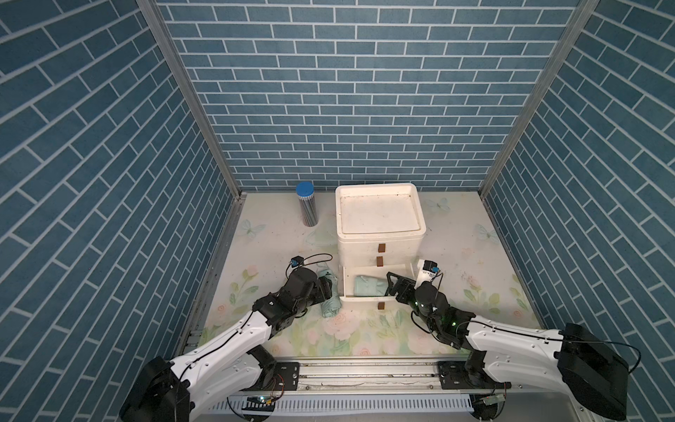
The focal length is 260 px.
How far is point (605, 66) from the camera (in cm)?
68.2
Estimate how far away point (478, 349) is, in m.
0.590
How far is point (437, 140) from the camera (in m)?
1.058
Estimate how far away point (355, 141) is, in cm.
106.2
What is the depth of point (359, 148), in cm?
108.2
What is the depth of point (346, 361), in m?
0.791
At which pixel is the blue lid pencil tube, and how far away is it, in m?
(304, 190), 0.961 m
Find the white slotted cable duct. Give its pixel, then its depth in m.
(434, 403), 0.716 m
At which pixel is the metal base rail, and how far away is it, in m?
(317, 377), 0.767 m
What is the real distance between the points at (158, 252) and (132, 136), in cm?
32.4
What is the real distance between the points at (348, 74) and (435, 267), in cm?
67.3
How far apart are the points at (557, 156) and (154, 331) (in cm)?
134.4
